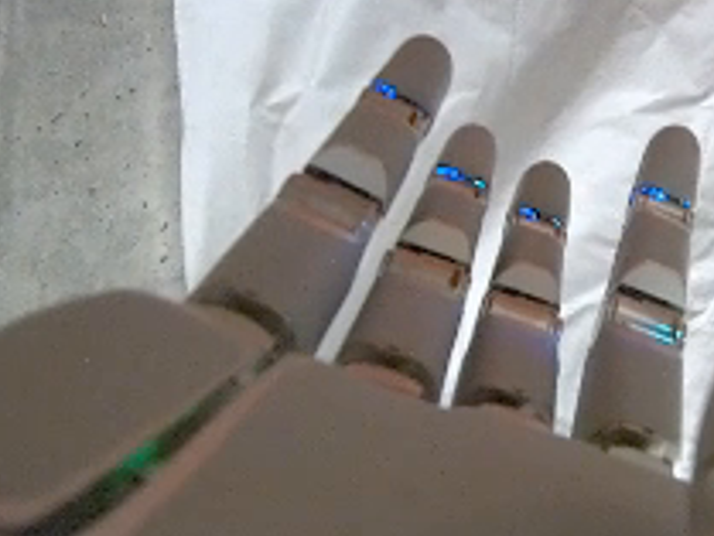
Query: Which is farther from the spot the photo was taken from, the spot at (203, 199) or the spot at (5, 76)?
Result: The spot at (203, 199) is deeper.
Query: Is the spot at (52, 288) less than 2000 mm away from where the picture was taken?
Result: yes
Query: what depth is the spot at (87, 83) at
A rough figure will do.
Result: The depth is 773 mm.
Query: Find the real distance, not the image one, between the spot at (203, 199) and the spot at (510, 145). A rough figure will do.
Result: The distance is about 343 mm.
